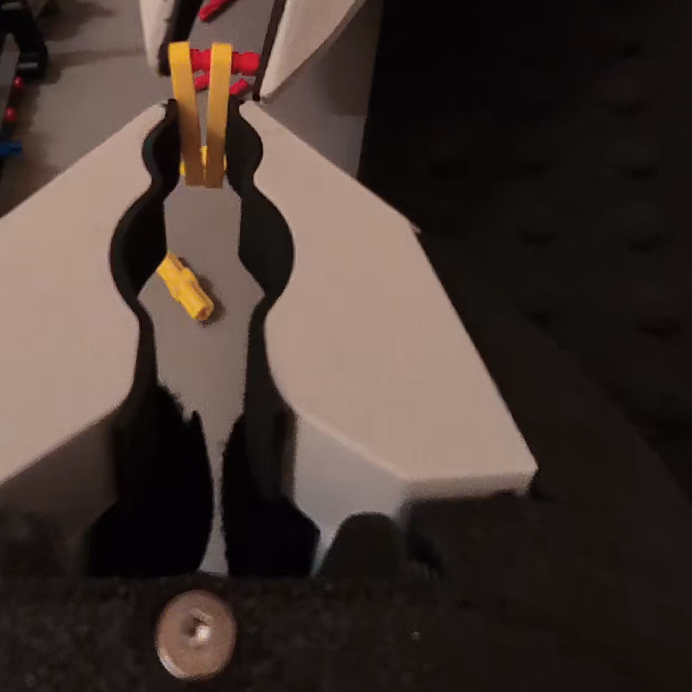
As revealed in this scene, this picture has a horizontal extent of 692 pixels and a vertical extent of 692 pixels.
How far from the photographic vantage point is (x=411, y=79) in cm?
20.5

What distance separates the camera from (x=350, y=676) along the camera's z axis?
5.6 cm

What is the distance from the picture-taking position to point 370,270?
9.1cm

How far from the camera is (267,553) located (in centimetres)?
17.5
